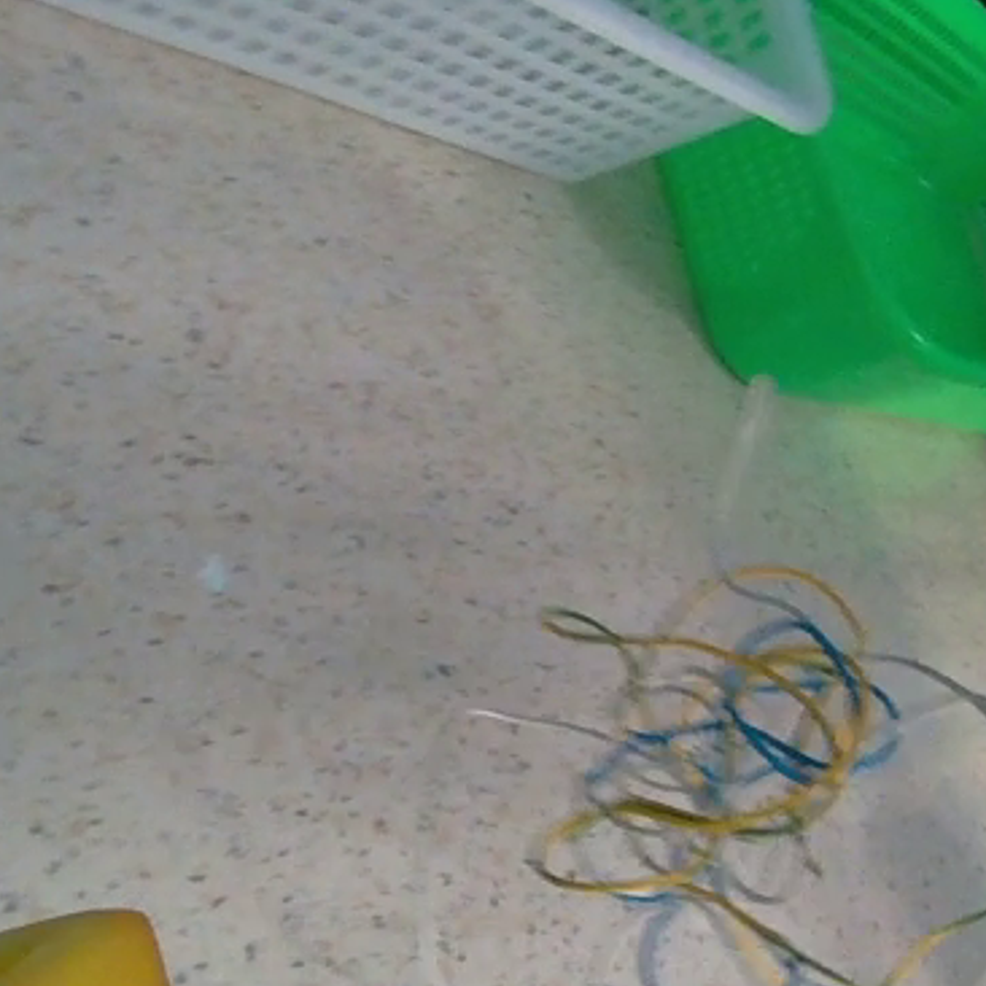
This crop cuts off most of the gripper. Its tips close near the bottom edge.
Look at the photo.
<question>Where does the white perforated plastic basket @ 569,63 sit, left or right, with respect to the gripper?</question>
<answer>Pretty sure it's left.</answer>
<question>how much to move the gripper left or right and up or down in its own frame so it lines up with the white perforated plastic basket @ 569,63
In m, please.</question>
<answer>Go 0.025 m left and 0.071 m up.</answer>
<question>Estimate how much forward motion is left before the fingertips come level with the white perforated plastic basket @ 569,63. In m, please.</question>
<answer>Close to 0.298 m.</answer>
